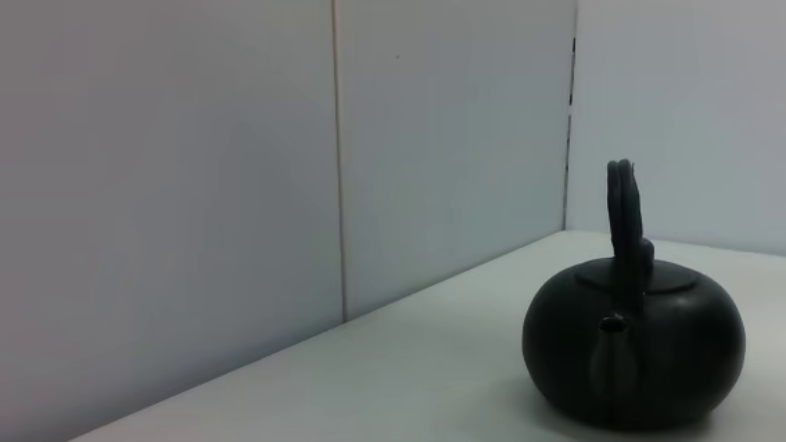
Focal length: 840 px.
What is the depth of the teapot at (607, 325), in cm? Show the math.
True size ~ 11.5 cm
Edges: (534, 381), (686, 267)
Apparent size = sqrt((686 - 534)**2 + (381 - 267)**2) = 190 px
Distance = focal length * true size / apparent size = 840 * 11.5 / 190 = 50.8 cm
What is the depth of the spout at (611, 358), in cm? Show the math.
True size ~ 2.4 cm
Edges: (592, 358), (636, 358)
Apparent size = 636 - 592 = 44 px
Distance = focal length * true size / apparent size = 840 * 2.4 / 44 = 45.8 cm
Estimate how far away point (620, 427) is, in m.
0.498
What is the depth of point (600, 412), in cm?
49.1
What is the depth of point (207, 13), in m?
0.532
